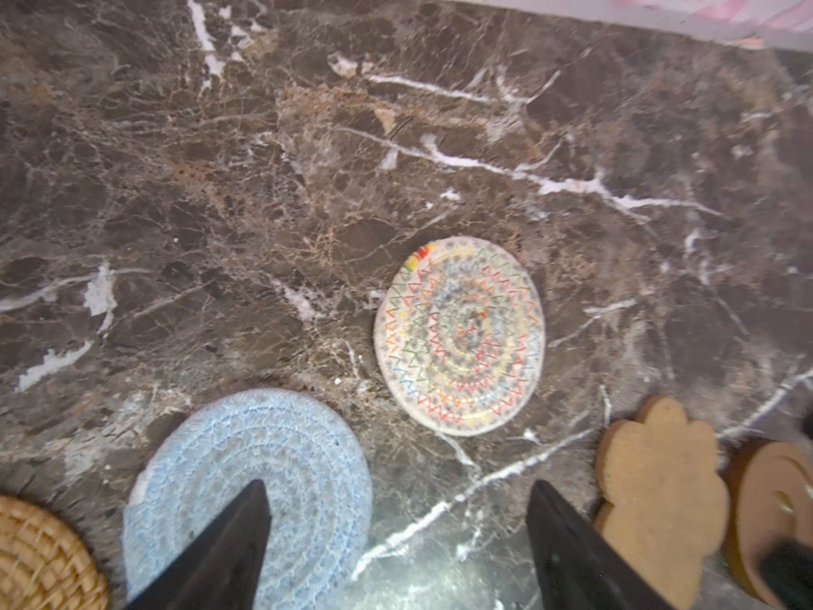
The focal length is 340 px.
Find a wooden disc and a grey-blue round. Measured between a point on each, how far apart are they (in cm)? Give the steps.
Wooden disc: at (779, 496), depth: about 25.9 cm
Grey-blue round: at (268, 435), depth: about 16.0 cm
Gap in the image plane: about 36.1 cm
Depth gap = 25.9 - 16.0 = 9.9 cm
Distance = sqrt(gap in the image plane^2 + depth gap^2) = sqrt(36.1^2 + 9.9^2) = 37.4 cm
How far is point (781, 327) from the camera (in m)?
0.29
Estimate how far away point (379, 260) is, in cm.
19.1
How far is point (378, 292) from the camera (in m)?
0.19
